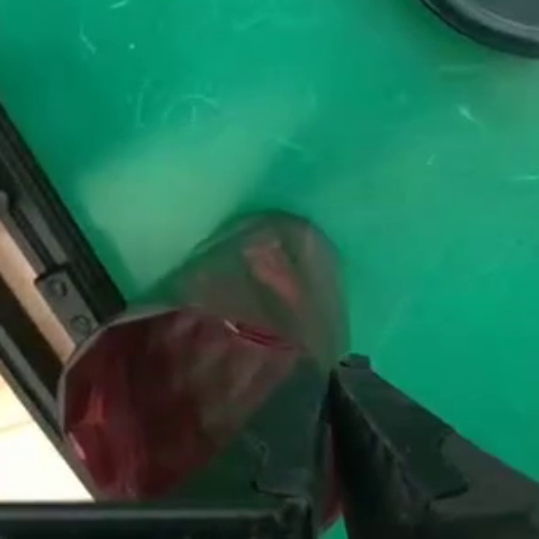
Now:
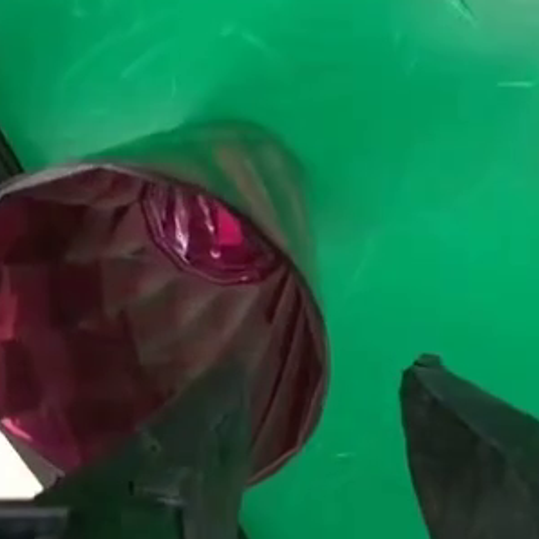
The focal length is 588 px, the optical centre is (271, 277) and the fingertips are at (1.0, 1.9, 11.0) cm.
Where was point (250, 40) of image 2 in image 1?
[286, 144]
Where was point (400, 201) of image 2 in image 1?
[424, 272]
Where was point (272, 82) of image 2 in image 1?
[306, 177]
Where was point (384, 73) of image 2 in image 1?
[406, 169]
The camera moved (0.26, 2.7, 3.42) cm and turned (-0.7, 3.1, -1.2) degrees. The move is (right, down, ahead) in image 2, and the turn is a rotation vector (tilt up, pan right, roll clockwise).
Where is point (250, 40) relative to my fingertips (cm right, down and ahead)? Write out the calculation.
In image 1: (286, 144)
Lens distortion: small
Corrected for the turn = (286, 144) rotated by (0.7, -3.1, 1.2) degrees = (257, 136)
Disparity in y = 136 - 40 = 96 px
Pixels from centre = 136 - 277 = -141 px
Depth = (focal length * move down - pixels from centre * move ahead) / disparity = (588 * 2.7 - (-141) * 3.42) / 96 = (1587.6 - (-482.22)) / 96 = 2069.82 / 96 = 21.6 cm
Right of the camera = (x - centre x) * depth / focal length = (250 - 271) * 21.6 / 588 = -0.8 cm
Down from the camera = (y - centre y) * depth / focal length = (40 - 277) * 21.6 / 588 = -8.7 cm
From the fingertips = (right, down, depth) - fingertips = (-0.8, -8.7, 21.6) - (1.0, 1.9, 11.0) = (-1.8, -10.6, 10.6) cm
If I closed now, would that point be between the fingertips? no
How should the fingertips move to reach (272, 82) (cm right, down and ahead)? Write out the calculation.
In image 1: (306, 177)
Lens distortion: small
Corrected for the turn = (306, 177) rotated by (0.7, -3.1, 1.2) degrees = (276, 170)
Disparity in y = 170 - 82 = 88 px
Pixels from centre = 170 - 277 = -107 px
Depth = (focal length * move down - pixels from centre * move ahead) / disparity = (588 * 2.7 - (-107) * 3.42) / 88 = (1587.6 - (-365.94)) / 88 = 1953.54 / 88 = 22.2 cm
Right of the camera = (x - centre x) * depth / focal length = (272 - 271) * 22.2 / 588 = 0.0 cm
Down from the camera = (y - centre y) * depth / focal length = (82 - 277) * 22.2 / 588 = -7.4 cm
From the fingertips = (right, down, depth) - fingertips = (0.0, -7.4, 22.2) - (1.0, 1.9, 11.0) = (-1.0, -9.3, 11.2) cm
If I closed now, would that point be between the fingertips? no
